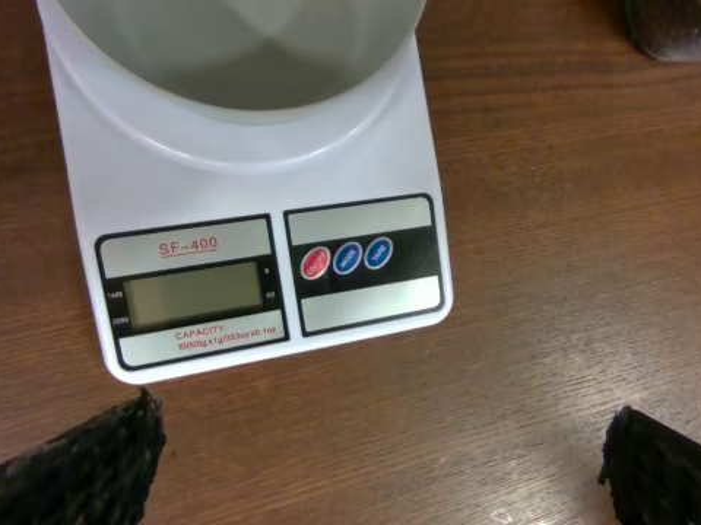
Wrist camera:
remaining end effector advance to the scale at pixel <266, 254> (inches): 4
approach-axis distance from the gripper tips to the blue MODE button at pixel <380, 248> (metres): 0.13
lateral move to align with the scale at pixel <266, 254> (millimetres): left: 53
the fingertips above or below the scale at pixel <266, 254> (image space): below
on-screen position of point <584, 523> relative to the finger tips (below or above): below
